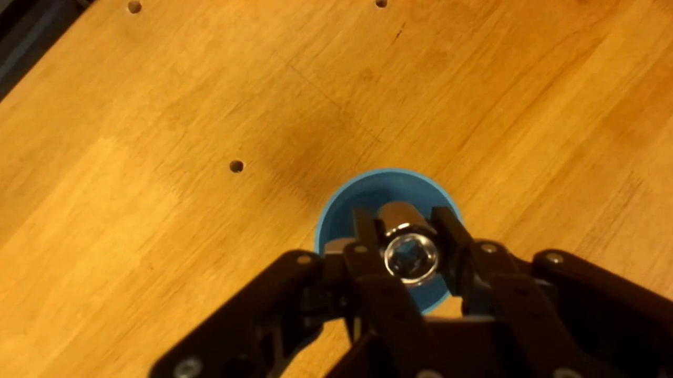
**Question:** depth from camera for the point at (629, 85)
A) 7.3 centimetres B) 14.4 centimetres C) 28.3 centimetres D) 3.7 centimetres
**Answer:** C

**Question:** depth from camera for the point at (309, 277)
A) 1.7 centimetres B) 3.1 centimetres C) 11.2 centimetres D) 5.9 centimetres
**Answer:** C

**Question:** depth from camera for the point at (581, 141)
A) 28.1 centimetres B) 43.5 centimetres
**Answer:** A

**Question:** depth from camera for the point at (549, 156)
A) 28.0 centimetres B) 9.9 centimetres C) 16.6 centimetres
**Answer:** A

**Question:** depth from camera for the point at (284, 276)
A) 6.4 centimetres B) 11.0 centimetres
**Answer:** B

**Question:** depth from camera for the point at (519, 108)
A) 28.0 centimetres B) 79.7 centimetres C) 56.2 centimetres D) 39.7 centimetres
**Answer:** A

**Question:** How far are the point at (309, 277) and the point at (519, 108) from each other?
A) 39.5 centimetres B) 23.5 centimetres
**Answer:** B

